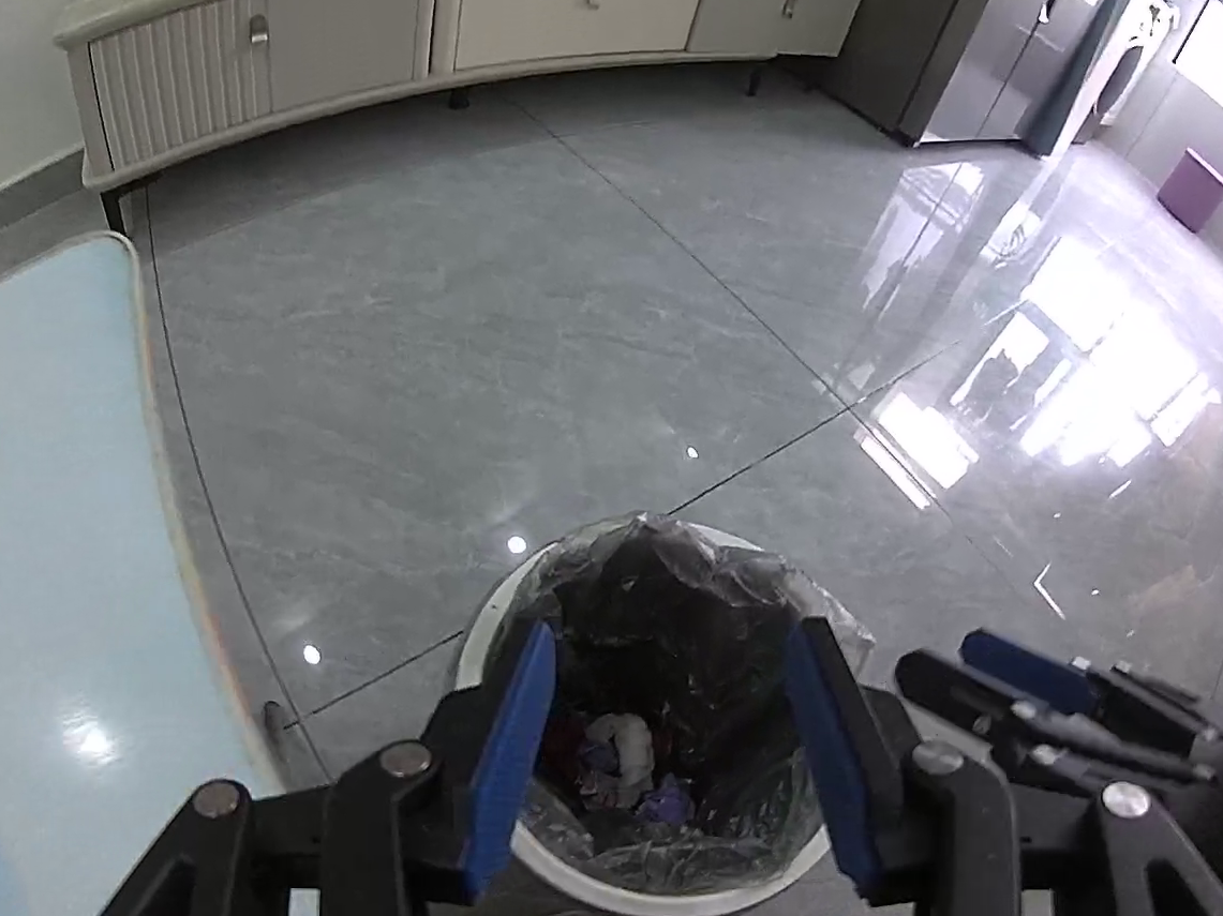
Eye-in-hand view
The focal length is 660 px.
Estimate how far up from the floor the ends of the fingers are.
505 mm
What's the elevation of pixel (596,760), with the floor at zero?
130 mm
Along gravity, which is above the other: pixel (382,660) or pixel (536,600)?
pixel (536,600)
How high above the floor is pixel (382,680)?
0 mm
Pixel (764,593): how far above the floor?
294 mm
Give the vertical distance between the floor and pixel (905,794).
554 mm
